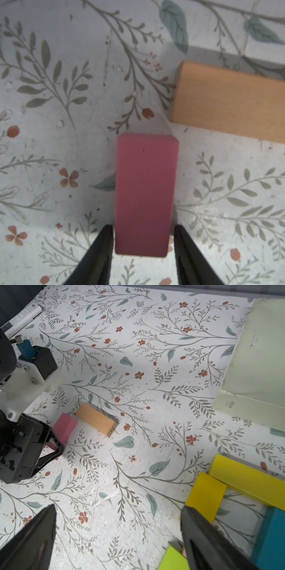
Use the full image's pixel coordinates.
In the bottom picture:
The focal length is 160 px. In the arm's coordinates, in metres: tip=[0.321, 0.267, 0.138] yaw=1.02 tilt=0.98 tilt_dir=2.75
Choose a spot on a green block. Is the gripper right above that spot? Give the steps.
Green block: at (172, 560)
Spot straight below the gripper: (143, 518)
Error right in the image ≈ 0.031 m
Error up in the image ≈ -0.036 m
Image right, in the arm's axes = (cos(yaw), sin(yaw)) = (cos(1.02), sin(1.02)) = (0.523, 0.852)
Image up, in the arm's axes = (-sin(yaw), cos(yaw)) = (-0.852, 0.523)
Move = error right · image right + error up · image up = 0.031 · (0.523, 0.852) + (-0.036) · (-0.852, 0.523) = (0.047, 0.008) m
New position = tip + move = (0.321, 0.267) + (0.047, 0.008) = (0.368, 0.275) m
Distance to move = √(0.047² + 0.008²) = 0.048 m
Lined up (within 0.02 m)? 0.048 ≥ 0.02, so no
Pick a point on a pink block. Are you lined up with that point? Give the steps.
Pink block: at (64, 428)
Spot straight below the gripper: (143, 518)
Error right in the image ≈ -0.126 m
Error up in the image ≈ 0.125 m
Image right, in the arm's axes = (cos(yaw), sin(yaw)) = (cos(1.02), sin(1.02)) = (0.523, 0.852)
Image up, in the arm's axes = (-sin(yaw), cos(yaw)) = (-0.852, 0.523)
Move = error right · image right + error up · image up = -0.126 · (0.523, 0.852) + 0.125 · (-0.852, 0.523) = (-0.172, -0.042) m
New position = tip + move = (0.321, 0.267) + (-0.172, -0.042) = (0.149, 0.225) m
Distance to move = √((-0.172)² + (-0.042)²) = 0.177 m
Lined up (within 0.02 m)? 0.177 ≥ 0.02, so no
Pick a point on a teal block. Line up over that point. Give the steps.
Teal block: at (280, 542)
Spot straight below the gripper: (143, 518)
Error right in the image ≈ 0.134 m
Error up in the image ≈ -0.017 m
Image right, in the arm's axes = (cos(yaw), sin(yaw)) = (cos(1.02), sin(1.02)) = (0.523, 0.852)
Image up, in the arm's axes = (-sin(yaw), cos(yaw)) = (-0.852, 0.523)
Move = error right · image right + error up · image up = 0.134 · (0.523, 0.852) + (-0.017) · (-0.852, 0.523) = (0.085, 0.105) m
New position = tip + move = (0.321, 0.267) + (0.085, 0.105) = (0.406, 0.372) m
Distance to move = √(0.085² + 0.105²) = 0.135 m
Already lined up (within 0.02 m)? 0.135 ≥ 0.02, so no
